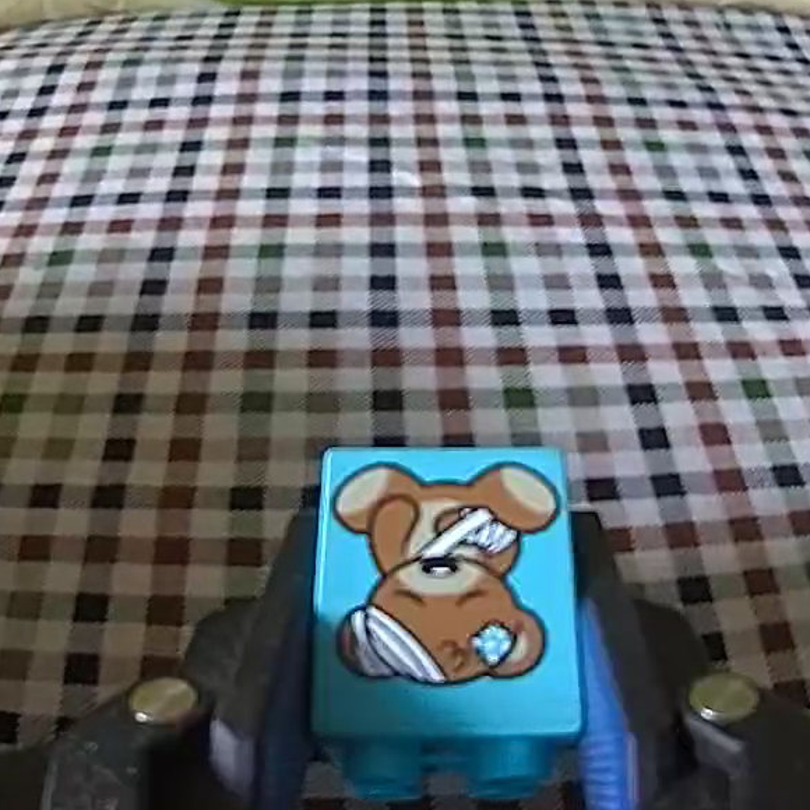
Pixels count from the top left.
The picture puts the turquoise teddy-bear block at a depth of 93 mm.
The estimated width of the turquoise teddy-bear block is 31 mm.
